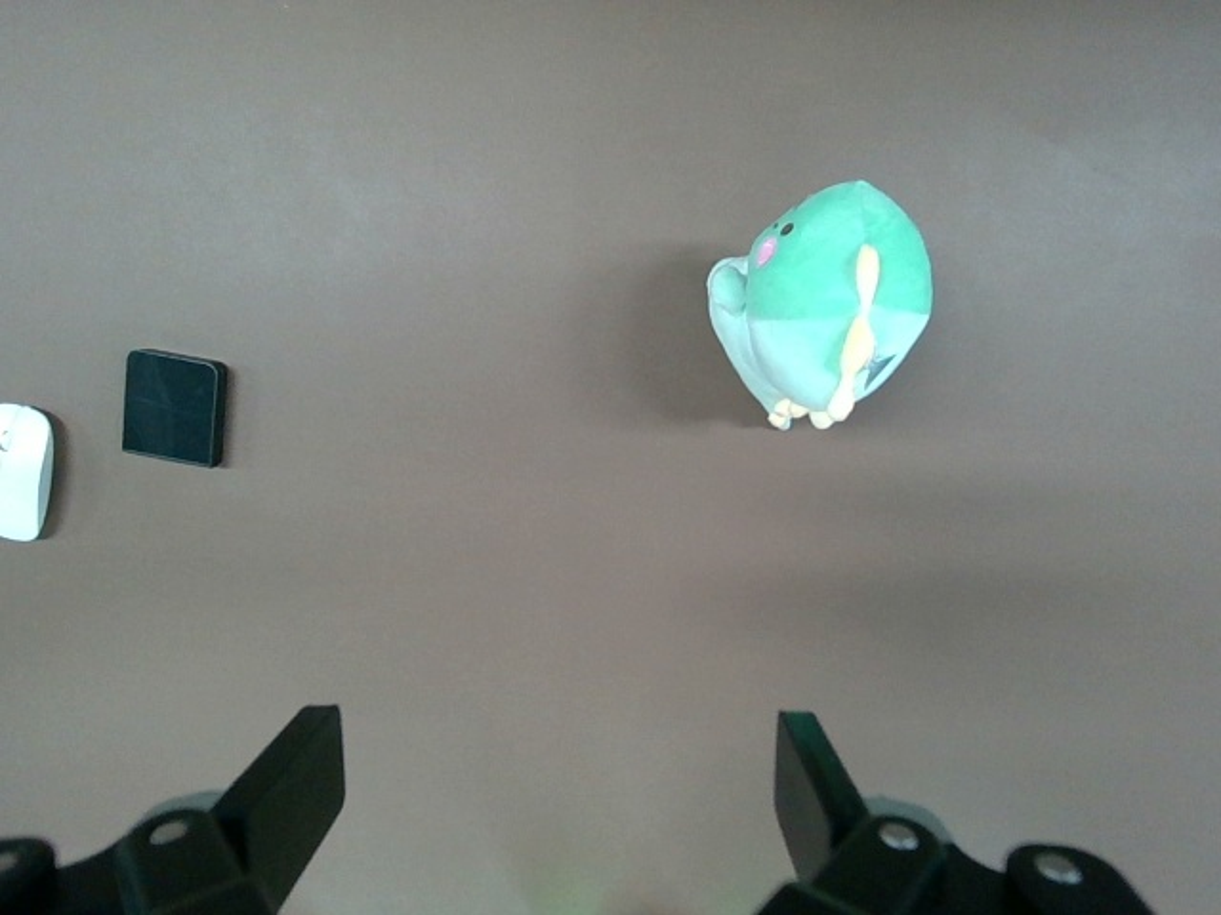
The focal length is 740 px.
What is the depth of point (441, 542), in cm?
60.1
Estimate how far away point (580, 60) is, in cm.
53.5
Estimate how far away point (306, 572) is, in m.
0.610
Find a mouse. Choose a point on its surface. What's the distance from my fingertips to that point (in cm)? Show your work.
Where the fingertips would meet: at (566, 729), depth: about 16.4 cm
Mouse: at (27, 443), depth: about 58.4 cm
Ahead = object depth - fingertip depth = 58.4 - 16.4 = 42.0 cm
Right of the fingertips: about -45.9 cm
Down from the fingertips: about -7.4 cm
Total distance = sqrt(ahead^2 + right^2 + down^2) = sqrt(42.0^2 + (-45.9)^2 + (-7.4)^2) = 62.7 cm
